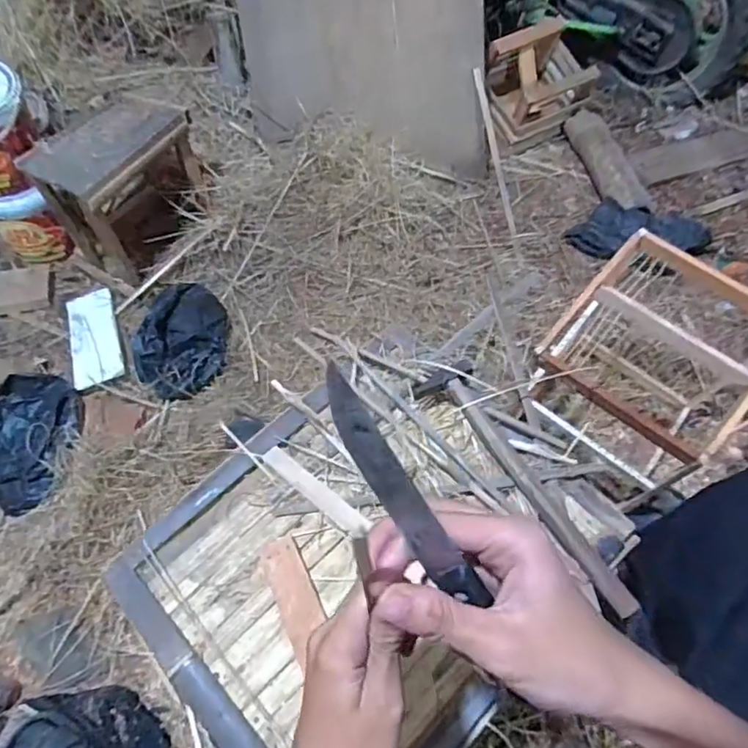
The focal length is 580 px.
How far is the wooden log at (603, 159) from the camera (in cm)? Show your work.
Endpoints: (576, 112), (632, 208)
Real size: about 24.5 cm
Size in the image = sqrt((632 - 576)^2 + (208 - 112)^2) = 111 px
Distance from the camera = focal length * real size / size in the image = 580 * 24.5 / 111 = 128.0 cm
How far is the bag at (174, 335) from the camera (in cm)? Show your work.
Endpoints: (180, 283), (180, 400)
Real size: about 21.9 cm
Size in the image = 400 - 283 = 117 px
Distance from the camera = focal length * real size / size in the image = 580 * 21.9 / 117 = 108.6 cm
